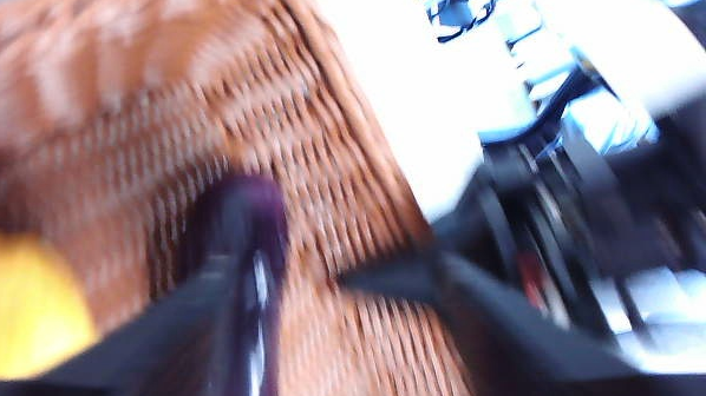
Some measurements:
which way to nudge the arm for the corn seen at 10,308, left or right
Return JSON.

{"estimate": "left"}

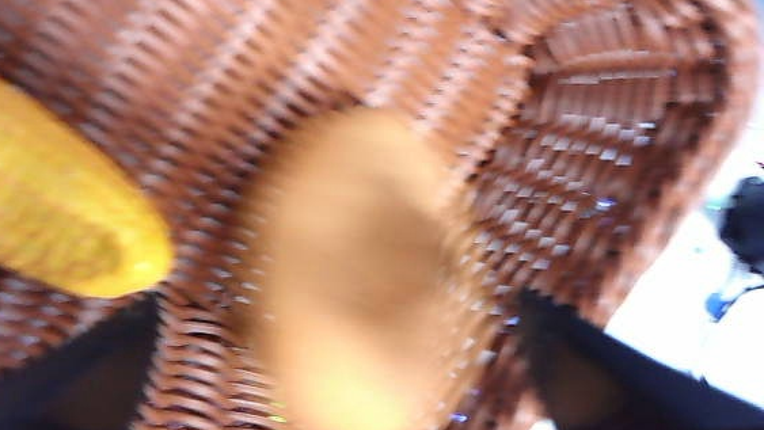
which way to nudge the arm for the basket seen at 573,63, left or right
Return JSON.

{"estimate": "right"}

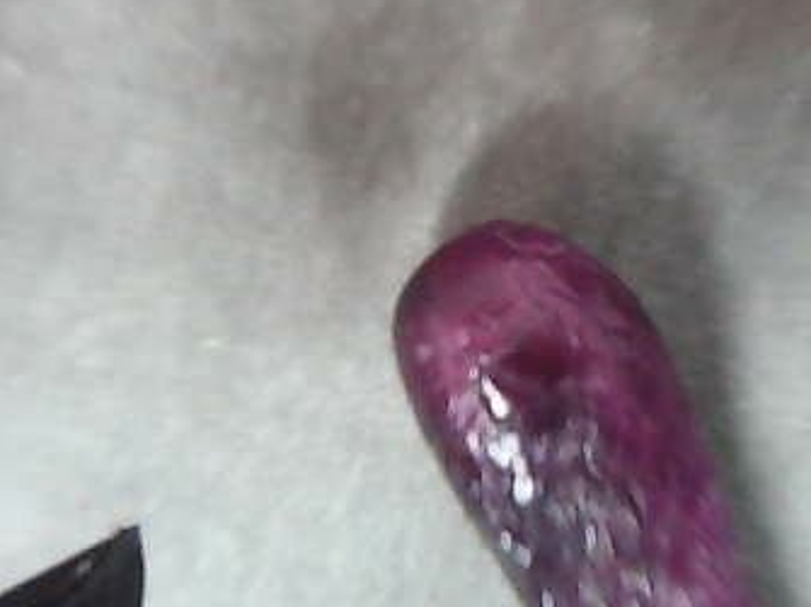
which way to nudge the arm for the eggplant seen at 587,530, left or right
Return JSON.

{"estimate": "right"}

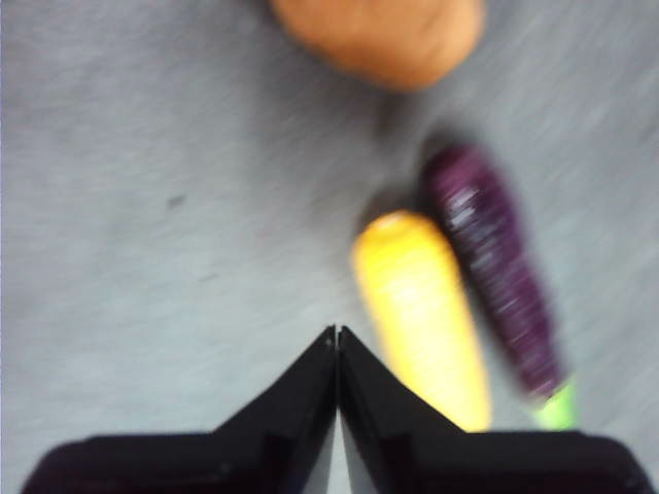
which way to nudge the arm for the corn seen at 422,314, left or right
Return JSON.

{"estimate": "right"}

